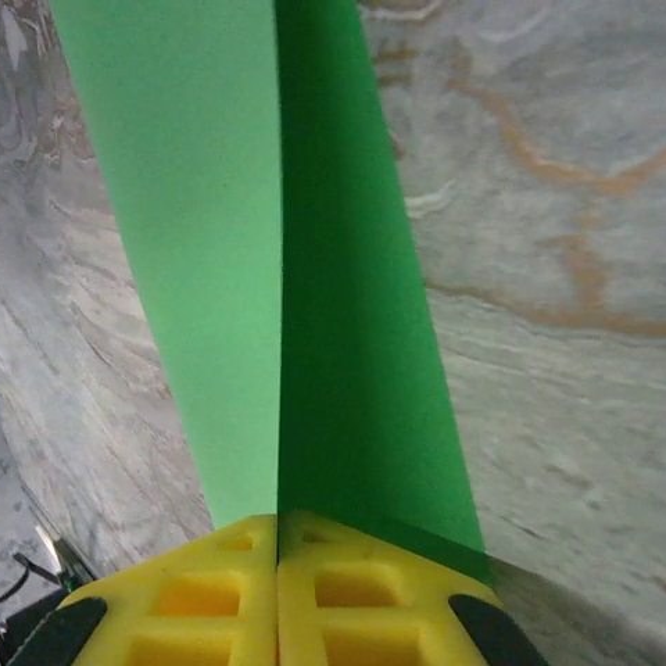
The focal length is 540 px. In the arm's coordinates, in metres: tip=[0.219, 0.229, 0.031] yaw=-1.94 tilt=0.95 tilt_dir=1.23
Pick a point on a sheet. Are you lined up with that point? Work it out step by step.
Sheet: at (243, 208)
Spot straight below the gripper: (343, 500)
Offset right in the image ≈ -0.031 m
Offset up in the image ≈ 0.048 m
Image right, in the arm's axes = (cos(yaw), sin(yaw)) = (cos(-1.94), sin(-1.94)) = (-0.361, -0.933)
Image up, in the arm's axes = (-sin(yaw), cos(yaw)) = (0.933, -0.361)
Move = offset right · image right + offset up · image up = -0.031 · (-0.361, -0.933) + 0.048 · (0.933, -0.361) = (0.056, 0.012) m
New position = tip + move = (0.219, 0.229) + (0.056, 0.012) = (0.275, 0.241) m
Distance to move = √(0.056² + 0.012²) = 0.057 m
Lined up (within 0.02 m)? 0.057 ≥ 0.02, so no
